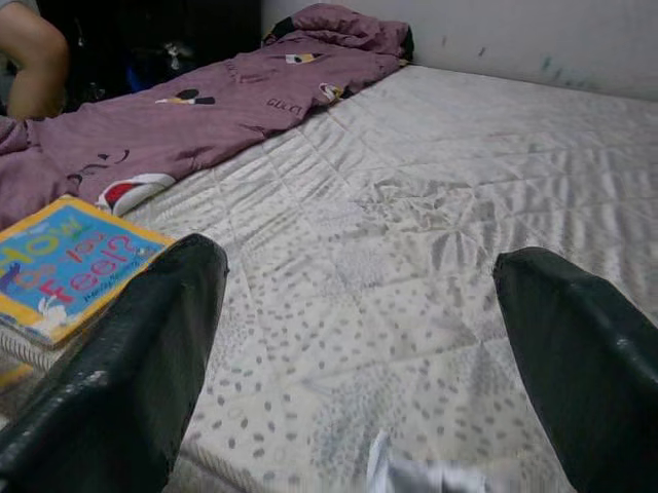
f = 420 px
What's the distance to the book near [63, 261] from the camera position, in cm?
45.9 centimetres.

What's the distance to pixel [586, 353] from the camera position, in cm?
6.7 centimetres.

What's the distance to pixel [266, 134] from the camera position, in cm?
80.6 centimetres.

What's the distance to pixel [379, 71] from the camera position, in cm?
118.1 centimetres.

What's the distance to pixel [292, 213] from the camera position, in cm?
58.5 centimetres.

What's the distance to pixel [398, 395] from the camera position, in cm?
34.7 centimetres.

